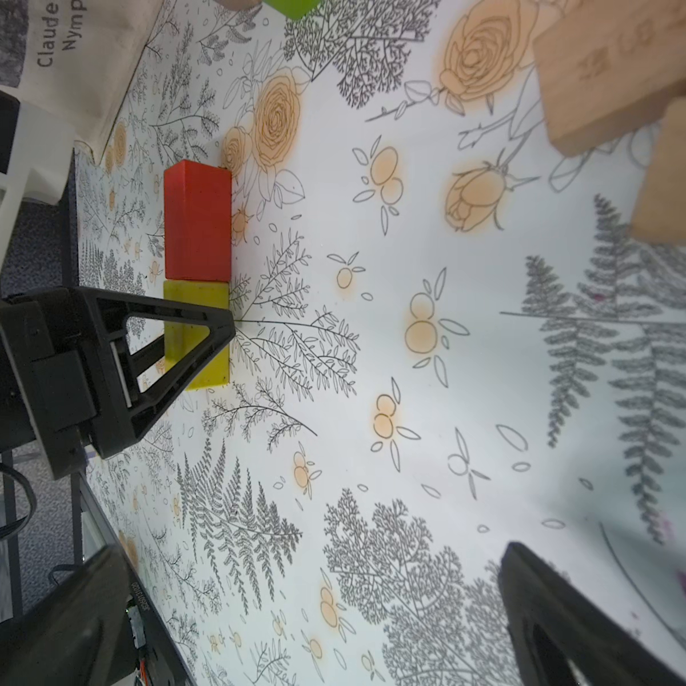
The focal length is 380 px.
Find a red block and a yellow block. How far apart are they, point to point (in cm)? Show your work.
Red block: at (196, 184), depth ~ 21.1 cm
Yellow block: at (208, 294), depth ~ 22.0 cm
Difference across the image ~ 5.5 cm
Depth difference = 22.0 - 21.1 = 0.9 cm
Total distance = sqrt(difference across the image**2 + depth difference**2) = sqrt(5.5**2 + 0.9**2) = 5.6 cm
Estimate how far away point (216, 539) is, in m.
0.267
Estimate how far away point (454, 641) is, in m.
0.133
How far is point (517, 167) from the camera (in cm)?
10.9
